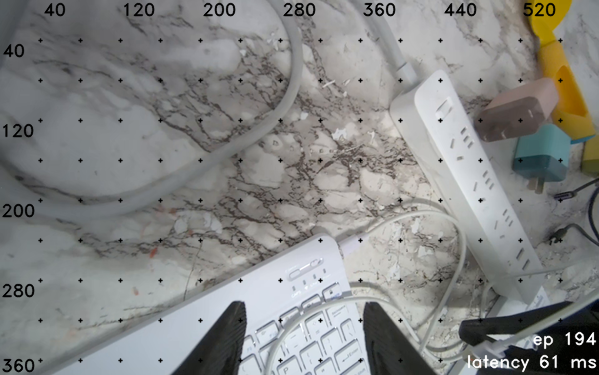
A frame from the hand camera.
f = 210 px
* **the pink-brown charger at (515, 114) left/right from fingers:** Right 7.0in.
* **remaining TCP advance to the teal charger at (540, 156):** 5.3in.
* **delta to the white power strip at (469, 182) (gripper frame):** Right 5.3in; up 0.7in; forward 3.6in.
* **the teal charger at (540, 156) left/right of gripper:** Right.
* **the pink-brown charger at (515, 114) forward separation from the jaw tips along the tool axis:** 4.7in.
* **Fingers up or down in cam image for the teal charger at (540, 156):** Up.
